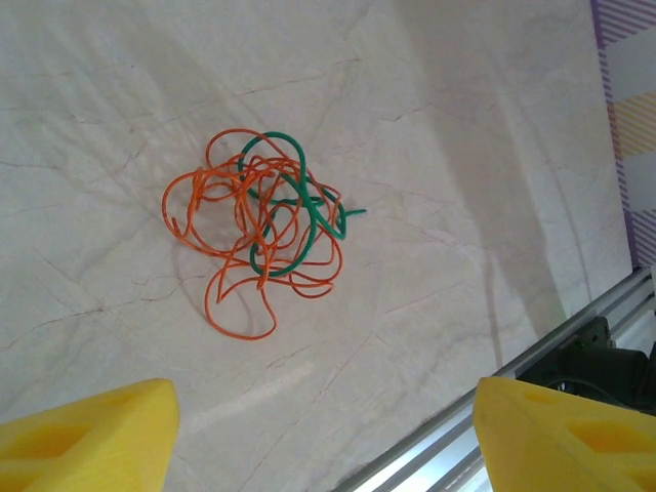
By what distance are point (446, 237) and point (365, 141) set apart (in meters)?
0.110

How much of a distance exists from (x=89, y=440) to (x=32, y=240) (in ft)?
0.472

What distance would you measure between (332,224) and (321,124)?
72mm

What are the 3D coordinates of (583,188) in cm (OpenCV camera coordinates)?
(33.3, -7.6, 50.8)

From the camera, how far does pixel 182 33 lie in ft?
0.717

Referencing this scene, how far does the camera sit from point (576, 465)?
0.058m

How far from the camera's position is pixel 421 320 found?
0.314 metres

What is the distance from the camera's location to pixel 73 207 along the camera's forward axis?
0.183 meters

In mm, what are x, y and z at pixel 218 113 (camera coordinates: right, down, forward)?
(-59, -76, 228)

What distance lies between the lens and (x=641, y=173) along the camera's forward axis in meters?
0.617

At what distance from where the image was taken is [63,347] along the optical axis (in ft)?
0.581

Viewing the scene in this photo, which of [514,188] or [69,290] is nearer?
[69,290]

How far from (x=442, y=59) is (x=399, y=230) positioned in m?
0.166

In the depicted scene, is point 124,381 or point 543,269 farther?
point 543,269

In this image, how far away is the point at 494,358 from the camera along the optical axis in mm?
367

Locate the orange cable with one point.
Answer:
(227, 221)

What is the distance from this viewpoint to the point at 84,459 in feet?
0.197

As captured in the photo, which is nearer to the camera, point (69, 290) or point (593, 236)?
point (69, 290)
